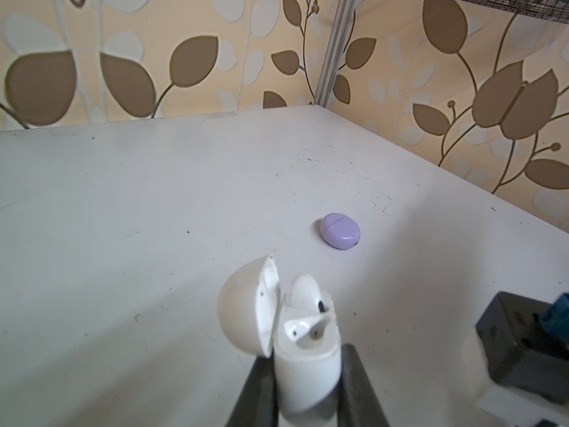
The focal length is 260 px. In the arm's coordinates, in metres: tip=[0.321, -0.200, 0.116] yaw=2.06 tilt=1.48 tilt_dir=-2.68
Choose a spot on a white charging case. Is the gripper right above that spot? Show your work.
White charging case: at (305, 378)
Going straight down, the gripper lands at: (306, 361)
Gap right in the picture ~ -0.004 m
Gap up in the picture ~ -0.015 m
Picture right, in the arm's axes = (cos(yaw), sin(yaw)) = (cos(2.06), sin(2.06)) = (-0.470, 0.883)
Picture up, in the arm's axes = (-sin(yaw), cos(yaw)) = (-0.883, -0.470)
Move = gap right * picture right + gap up * picture up = -0.004 * (-0.470, 0.883) + (-0.015) * (-0.883, -0.470) = (0.015, 0.004) m
Target = tip + move = (0.321, -0.200) + (0.015, 0.004) = (0.336, -0.196) m
Distance to move = sqrt(0.015**2 + 0.004**2) = 0.016 m
Lined up (within 0.02 m)? 0.016 < 0.02, so yes
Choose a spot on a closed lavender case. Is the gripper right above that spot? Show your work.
Closed lavender case: at (340, 231)
Going straight down, the gripper lands at: (306, 361)
Gap right in the picture ~ 0.060 m
Gap up in the picture ~ 0.194 m
Picture right, in the arm's axes = (cos(yaw), sin(yaw)) = (cos(2.06), sin(2.06)) = (-0.470, 0.883)
Picture up, in the arm's axes = (-sin(yaw), cos(yaw)) = (-0.883, -0.470)
Move = gap right * picture right + gap up * picture up = 0.060 * (-0.470, 0.883) + 0.194 * (-0.883, -0.470) = (-0.200, -0.038) m
Target = tip + move = (0.321, -0.200) + (-0.200, -0.038) = (0.121, -0.238) m
Distance to move = sqrt((-0.200)**2 + (-0.038)**2) = 0.204 m
Lined up (within 0.02 m)? 0.204 >= 0.02, so no
